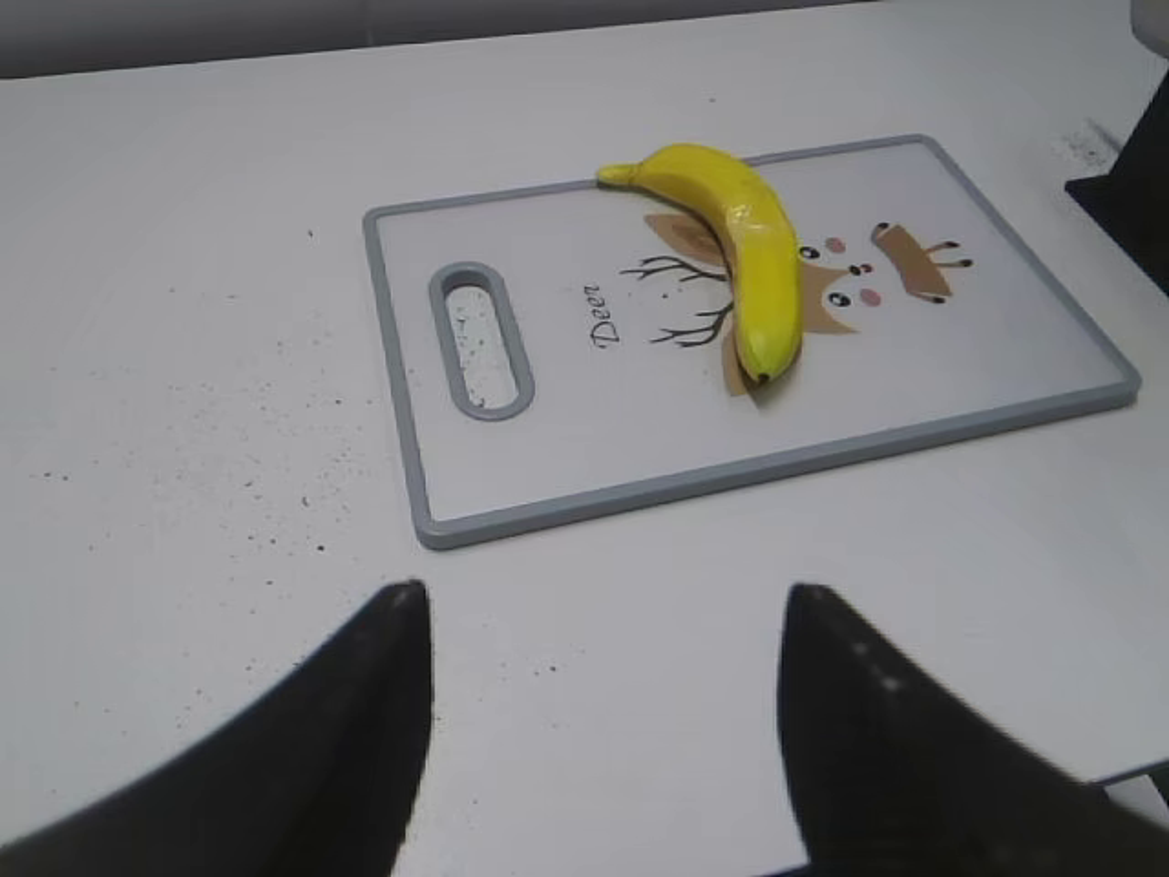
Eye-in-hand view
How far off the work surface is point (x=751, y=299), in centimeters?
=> 3.3 cm
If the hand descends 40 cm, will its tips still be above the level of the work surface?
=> no
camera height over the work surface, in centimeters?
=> 34.6 cm
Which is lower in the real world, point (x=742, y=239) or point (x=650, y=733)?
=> point (x=650, y=733)
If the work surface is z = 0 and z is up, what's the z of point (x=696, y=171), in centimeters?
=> 3.5 cm
